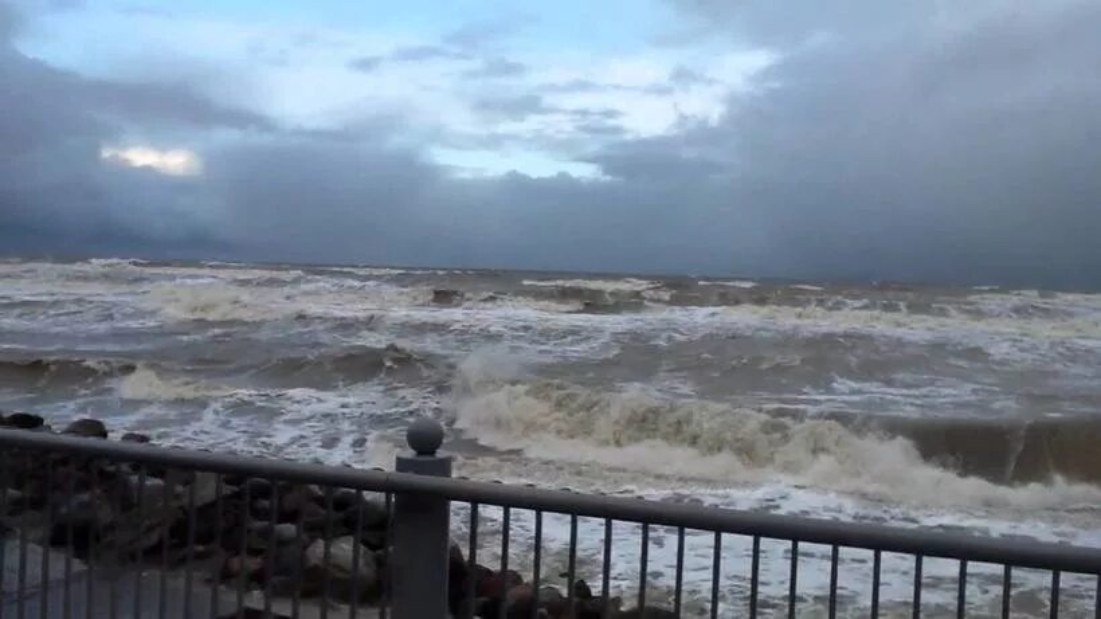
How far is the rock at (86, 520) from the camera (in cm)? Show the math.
Endpoints: (51, 545), (101, 495)
Real span ≈ 29.4 cm
Apparent span = √((101 − 51)² + (545 − 495)²) = 71 px
Focal length ≈ 1050 px
Distance = focal length × real span ÷ apparent span = 1050 × 29.4 ÷ 71 = 434.8 cm
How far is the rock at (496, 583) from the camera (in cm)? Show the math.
Endpoints: (476, 581), (523, 581)
Real span ≈ 31.2 cm
Apparent span = 523 − 476 = 47 px
Distance = focal length × real span ÷ apparent span = 1050 × 31.2 ÷ 47 = 697.0 cm
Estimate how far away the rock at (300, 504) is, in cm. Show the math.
Endpoints: (278, 507), (321, 507)
Real span ≈ 26.9 cm
Apparent span = 321 − 278 = 43 px
Distance = focal length × real span ÷ apparent span = 1050 × 26.9 ÷ 43 = 656.9 cm
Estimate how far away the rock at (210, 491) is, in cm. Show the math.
Endpoints: (189, 489), (226, 489)
Real span ≈ 19.1 cm
Apparent span = 226 − 189 = 37 px
Distance = focal length × real span ÷ apparent span = 1050 × 19.1 ÷ 37 = 542.0 cm
